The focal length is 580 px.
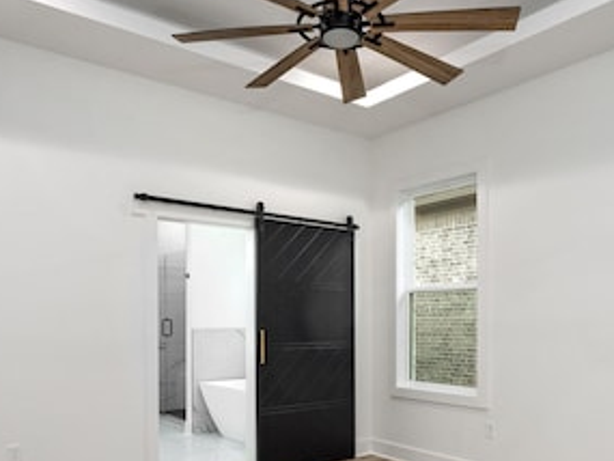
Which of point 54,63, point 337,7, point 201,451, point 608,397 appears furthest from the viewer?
point 201,451

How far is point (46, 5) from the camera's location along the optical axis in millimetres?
3627

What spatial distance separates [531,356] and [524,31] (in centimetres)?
217

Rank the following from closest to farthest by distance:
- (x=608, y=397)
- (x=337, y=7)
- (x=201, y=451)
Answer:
(x=337, y=7)
(x=608, y=397)
(x=201, y=451)

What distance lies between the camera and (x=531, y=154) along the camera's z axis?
4.29m

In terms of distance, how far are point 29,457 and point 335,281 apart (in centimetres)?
275

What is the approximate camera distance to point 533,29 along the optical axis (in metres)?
3.76

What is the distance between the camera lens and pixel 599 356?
11.9ft

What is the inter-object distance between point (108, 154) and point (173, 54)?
804 millimetres

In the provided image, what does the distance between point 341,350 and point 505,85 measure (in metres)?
2.55

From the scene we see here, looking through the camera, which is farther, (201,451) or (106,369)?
(201,451)

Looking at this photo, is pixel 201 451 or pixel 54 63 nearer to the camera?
pixel 54 63

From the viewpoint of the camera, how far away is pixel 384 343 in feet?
17.5

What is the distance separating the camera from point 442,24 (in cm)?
279

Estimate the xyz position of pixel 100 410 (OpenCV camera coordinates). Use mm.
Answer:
(-1398, 1242, 3927)

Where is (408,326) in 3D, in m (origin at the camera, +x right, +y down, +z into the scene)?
(0.95, 0.91, 5.27)

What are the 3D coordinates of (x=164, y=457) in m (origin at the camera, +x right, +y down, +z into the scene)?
(-1.31, 2.13, 5.24)

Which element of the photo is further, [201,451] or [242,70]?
[201,451]

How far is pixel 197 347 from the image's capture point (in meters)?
6.75

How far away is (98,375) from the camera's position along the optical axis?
3960 millimetres

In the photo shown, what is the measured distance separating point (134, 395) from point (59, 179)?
1.53 metres

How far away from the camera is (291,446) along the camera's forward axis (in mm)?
4712

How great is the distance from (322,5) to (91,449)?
308cm
